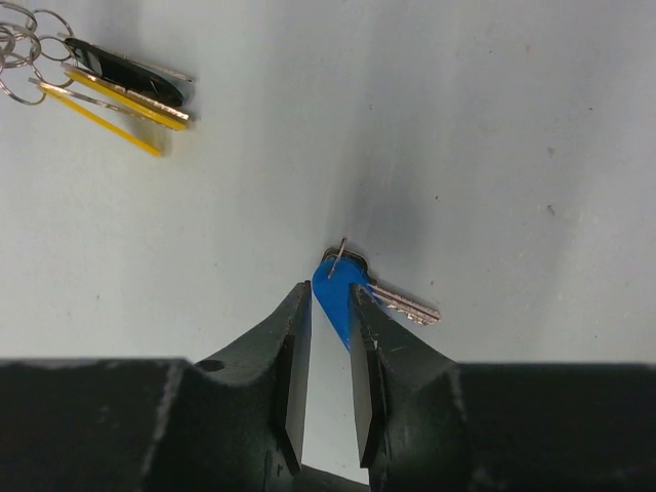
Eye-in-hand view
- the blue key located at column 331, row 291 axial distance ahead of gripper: 0.9 centimeters
